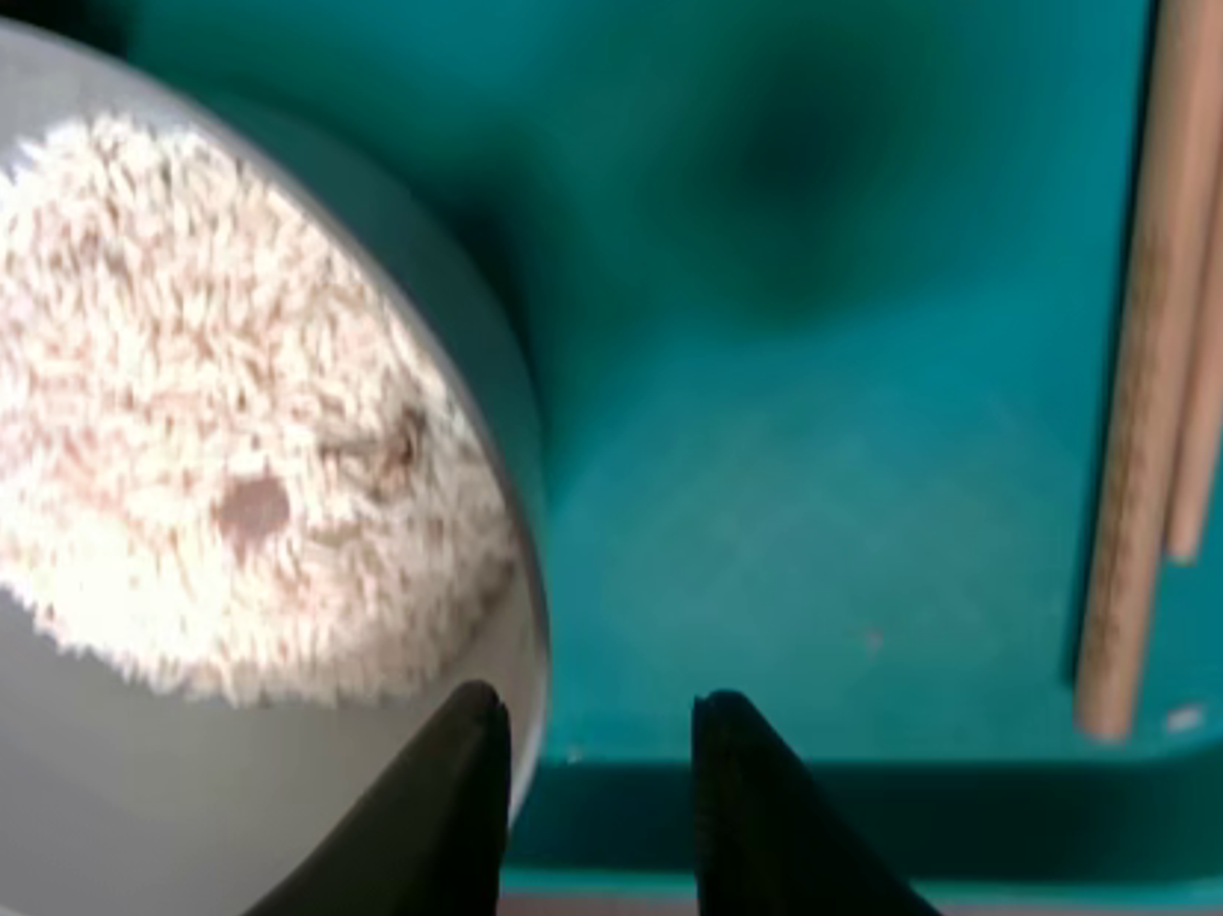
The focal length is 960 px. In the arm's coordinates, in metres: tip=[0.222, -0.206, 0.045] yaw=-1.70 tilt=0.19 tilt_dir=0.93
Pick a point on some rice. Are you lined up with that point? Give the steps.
Rice: pixel (208, 477)
Where the gripper would land: (656, 498)
Gap right in the image ≈ -0.062 m
Gap up in the image ≈ 0.005 m
Image right, in the arm's axes = (cos(yaw), sin(yaw)) = (cos(-1.70), sin(-1.70)) = (-0.129, -0.992)
Image up, in the arm's axes = (-sin(yaw), cos(yaw)) = (0.992, -0.129)
Move = gap right × image right + gap up × image up = -0.062 × (-0.129, -0.992) + 0.005 × (0.992, -0.129) = (0.013, 0.061) m
Goal = tip + move = (0.222, -0.206) + (0.013, 0.061) = (0.235, -0.145) m
Distance to move = √(0.013² + 0.061²) = 0.062 m
Lined up (within 0.02 m)? 0.062 ≥ 0.02, so no
